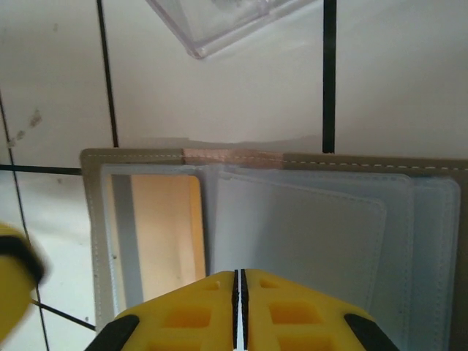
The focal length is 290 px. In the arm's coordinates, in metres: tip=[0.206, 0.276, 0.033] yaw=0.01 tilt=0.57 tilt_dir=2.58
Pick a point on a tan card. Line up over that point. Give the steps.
Tan card: pixel (164, 227)
Where the gripper would land: (266, 258)
Offset right in the picture ≈ -0.046 m
Offset up in the picture ≈ 0.008 m
Picture right, in the arm's axes = (cos(yaw), sin(yaw)) = (cos(0.01), sin(0.01)) = (1.000, 0.010)
Picture up, in the arm's axes = (-sin(yaw), cos(yaw)) = (-0.010, 1.000)
Move = offset right · picture right + offset up · picture up = -0.046 · (1.000, 0.010) + 0.008 · (-0.010, 1.000) = (-0.046, 0.008) m
Target = tip + move = (0.206, 0.276) + (-0.046, 0.008) = (0.160, 0.284) m
Distance to move = √((-0.046)² + 0.008²) = 0.047 m
Lined up before moving (within 0.02 m)? 0.047 ≥ 0.02, so no
